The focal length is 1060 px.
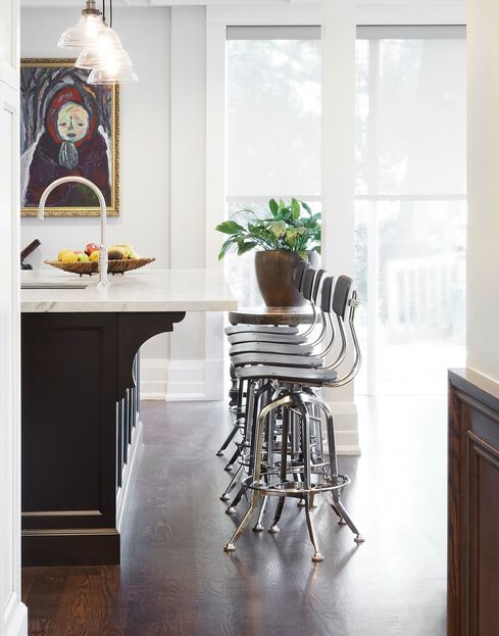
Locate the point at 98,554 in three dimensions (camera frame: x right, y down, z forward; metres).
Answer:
(-0.54, 0.84, 3.84)

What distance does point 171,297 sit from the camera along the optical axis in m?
3.94

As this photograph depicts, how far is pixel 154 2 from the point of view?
6.87 metres

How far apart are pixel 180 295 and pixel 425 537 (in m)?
1.32

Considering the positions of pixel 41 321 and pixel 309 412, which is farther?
pixel 309 412

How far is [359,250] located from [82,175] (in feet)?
6.59

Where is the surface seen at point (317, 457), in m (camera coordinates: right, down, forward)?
(0.33, 0.67, 5.14)

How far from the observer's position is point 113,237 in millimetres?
7445

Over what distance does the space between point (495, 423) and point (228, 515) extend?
9.09ft

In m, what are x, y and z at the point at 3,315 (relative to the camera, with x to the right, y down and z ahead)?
(-0.64, -0.01, 2.75)

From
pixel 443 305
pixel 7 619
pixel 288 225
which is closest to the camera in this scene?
pixel 7 619

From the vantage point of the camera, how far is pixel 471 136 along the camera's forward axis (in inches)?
78.6

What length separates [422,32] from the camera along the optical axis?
7321 millimetres

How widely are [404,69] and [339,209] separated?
86.6 inches

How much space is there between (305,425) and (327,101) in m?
2.06

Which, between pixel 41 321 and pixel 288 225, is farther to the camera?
pixel 288 225

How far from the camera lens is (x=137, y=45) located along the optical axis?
729cm

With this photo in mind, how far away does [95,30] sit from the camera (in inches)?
182

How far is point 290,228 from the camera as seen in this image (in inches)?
250

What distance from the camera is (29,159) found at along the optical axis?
7.21m

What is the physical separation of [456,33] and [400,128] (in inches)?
29.8

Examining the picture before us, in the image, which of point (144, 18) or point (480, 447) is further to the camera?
point (144, 18)

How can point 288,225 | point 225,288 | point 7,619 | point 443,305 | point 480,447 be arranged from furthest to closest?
point 443,305 > point 288,225 > point 225,288 > point 7,619 > point 480,447
